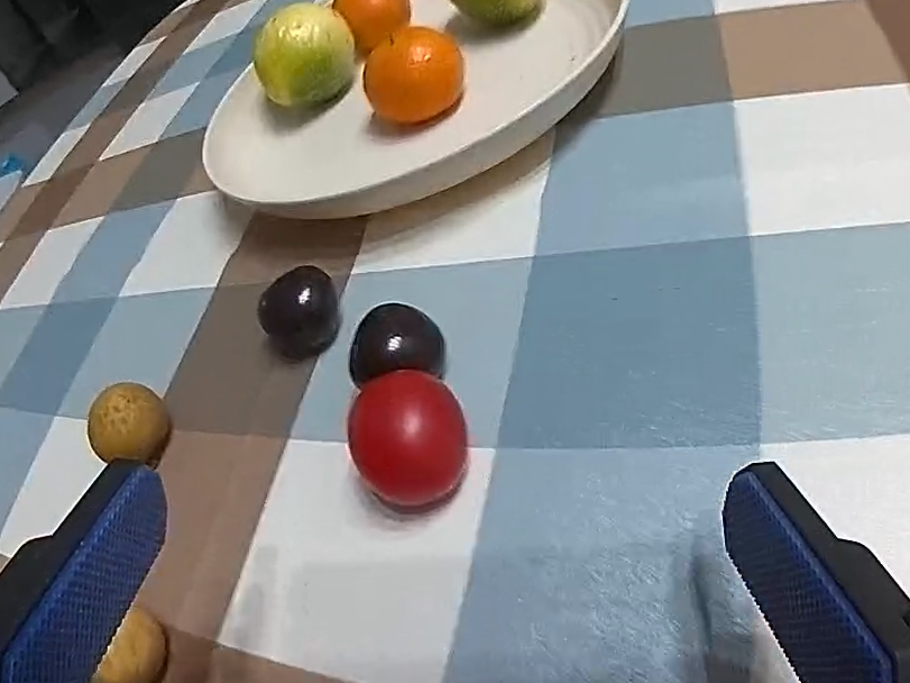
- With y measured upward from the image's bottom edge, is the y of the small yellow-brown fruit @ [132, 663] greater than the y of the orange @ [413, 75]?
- no
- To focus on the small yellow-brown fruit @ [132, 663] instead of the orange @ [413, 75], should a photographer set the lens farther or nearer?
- nearer
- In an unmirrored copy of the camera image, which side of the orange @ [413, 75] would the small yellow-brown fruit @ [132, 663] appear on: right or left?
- left
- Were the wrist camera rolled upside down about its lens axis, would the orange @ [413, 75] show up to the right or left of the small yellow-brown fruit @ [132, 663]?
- left
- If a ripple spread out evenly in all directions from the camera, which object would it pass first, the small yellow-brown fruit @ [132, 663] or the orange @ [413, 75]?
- the small yellow-brown fruit
